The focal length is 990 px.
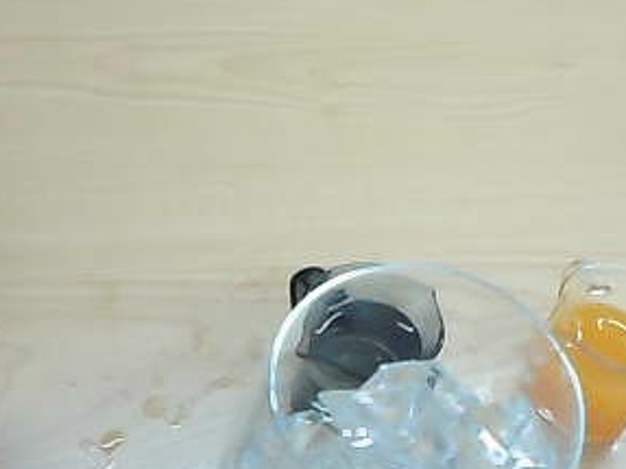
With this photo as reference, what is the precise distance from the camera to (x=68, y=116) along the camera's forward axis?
52.5 centimetres

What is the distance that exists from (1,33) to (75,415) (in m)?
0.246

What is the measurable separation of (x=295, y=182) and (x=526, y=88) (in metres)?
0.175

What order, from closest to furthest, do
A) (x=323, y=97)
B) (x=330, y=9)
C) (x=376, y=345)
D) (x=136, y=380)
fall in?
1. (x=376, y=345)
2. (x=136, y=380)
3. (x=323, y=97)
4. (x=330, y=9)

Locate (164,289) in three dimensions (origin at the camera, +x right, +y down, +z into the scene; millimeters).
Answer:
(-67, 25, 459)

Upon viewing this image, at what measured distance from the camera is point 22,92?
1.744 feet

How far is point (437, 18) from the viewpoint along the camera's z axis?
2.088 feet

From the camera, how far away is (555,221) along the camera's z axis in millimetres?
525

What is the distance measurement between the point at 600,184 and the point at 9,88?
32.2cm

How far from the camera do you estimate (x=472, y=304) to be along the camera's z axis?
0.475m

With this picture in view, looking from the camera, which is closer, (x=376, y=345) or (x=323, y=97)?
(x=376, y=345)

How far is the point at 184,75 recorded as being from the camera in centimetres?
56.0

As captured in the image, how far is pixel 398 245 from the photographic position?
49.7 centimetres

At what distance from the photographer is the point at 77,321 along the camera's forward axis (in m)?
0.440

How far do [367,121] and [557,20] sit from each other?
7.26 inches

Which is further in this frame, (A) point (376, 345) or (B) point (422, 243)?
(B) point (422, 243)

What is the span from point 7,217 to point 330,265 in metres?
0.149

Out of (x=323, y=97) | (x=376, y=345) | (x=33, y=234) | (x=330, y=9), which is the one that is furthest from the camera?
(x=330, y=9)

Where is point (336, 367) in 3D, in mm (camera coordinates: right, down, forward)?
(9, 52, 383)

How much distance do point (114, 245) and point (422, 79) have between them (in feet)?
0.720

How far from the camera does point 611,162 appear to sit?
565 millimetres

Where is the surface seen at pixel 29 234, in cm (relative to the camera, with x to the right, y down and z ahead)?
(-12.8, 0.0, 46.9)

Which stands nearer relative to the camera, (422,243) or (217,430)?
(217,430)
